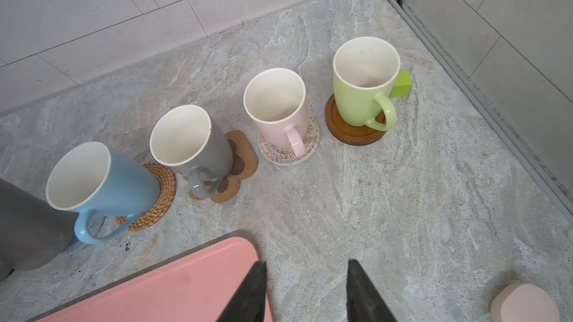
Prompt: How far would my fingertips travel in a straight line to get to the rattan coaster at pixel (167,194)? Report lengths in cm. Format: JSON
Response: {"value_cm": 35.0}

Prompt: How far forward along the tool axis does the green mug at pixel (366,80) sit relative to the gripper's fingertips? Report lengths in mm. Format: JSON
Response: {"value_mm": 286}

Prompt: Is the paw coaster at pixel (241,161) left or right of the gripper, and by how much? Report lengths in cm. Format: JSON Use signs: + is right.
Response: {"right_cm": -10.5}

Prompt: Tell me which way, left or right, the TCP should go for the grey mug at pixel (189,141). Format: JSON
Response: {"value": "left"}

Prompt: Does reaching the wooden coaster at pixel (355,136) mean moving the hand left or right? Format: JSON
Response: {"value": "right"}

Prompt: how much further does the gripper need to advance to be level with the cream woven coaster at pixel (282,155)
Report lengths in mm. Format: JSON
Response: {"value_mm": 254}

